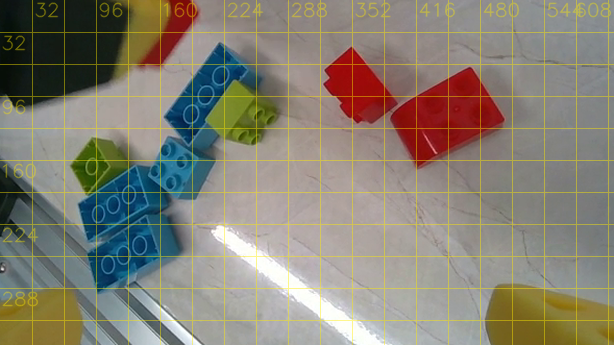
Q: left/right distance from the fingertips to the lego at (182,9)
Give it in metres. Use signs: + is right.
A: -0.046
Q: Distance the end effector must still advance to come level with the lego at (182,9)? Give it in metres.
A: 0.135
